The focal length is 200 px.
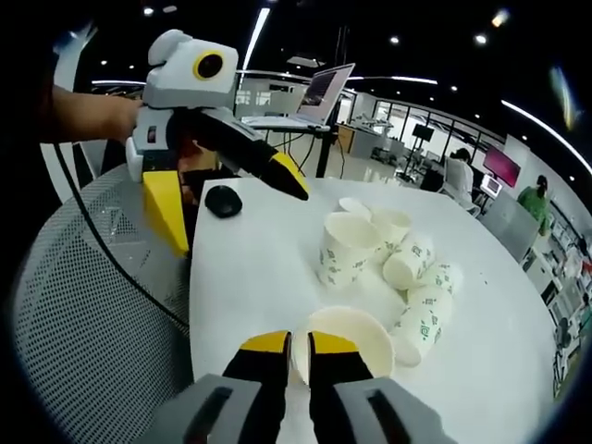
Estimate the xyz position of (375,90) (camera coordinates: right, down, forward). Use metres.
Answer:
(2.137, -4.075, 3.908)

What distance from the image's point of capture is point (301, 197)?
0.17 m

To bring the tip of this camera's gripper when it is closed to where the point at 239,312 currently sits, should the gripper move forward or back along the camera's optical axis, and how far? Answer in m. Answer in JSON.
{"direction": "forward", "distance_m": 0.076}

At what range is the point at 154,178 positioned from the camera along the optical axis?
0.08 meters

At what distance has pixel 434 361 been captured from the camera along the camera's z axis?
16.9 cm

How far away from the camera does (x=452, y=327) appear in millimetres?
211

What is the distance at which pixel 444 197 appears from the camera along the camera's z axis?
2.639 feet

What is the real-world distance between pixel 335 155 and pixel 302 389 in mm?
4459

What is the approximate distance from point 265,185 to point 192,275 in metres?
0.32

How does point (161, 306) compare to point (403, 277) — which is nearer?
point (161, 306)

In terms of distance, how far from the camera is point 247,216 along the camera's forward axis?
359mm

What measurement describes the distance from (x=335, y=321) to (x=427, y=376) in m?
0.18

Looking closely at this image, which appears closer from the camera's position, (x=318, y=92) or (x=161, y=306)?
(x=161, y=306)

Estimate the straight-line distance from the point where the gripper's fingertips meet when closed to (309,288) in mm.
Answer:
122

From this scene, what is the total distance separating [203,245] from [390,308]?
0.29 meters

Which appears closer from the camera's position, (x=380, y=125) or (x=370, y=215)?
(x=370, y=215)

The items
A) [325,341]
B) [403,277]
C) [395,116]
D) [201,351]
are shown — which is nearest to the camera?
[325,341]

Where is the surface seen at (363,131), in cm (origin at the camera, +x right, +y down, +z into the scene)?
(159.5, -254.9, 398.8)

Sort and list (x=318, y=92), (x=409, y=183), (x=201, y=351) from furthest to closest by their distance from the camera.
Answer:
1. (x=409, y=183)
2. (x=318, y=92)
3. (x=201, y=351)

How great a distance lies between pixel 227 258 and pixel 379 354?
0.752 feet

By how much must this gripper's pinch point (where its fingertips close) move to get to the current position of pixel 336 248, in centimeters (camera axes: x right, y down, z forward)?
(3.1, -4.4, 8.2)

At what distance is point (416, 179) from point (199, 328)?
4917mm

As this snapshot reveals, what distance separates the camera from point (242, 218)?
1.149 feet

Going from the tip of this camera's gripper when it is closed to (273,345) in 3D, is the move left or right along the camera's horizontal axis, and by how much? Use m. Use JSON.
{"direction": "left", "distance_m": 0.023}

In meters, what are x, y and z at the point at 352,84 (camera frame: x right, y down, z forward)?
(1.526, -4.226, 3.979)

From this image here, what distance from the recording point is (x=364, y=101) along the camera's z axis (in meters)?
4.23

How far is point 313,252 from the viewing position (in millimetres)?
308
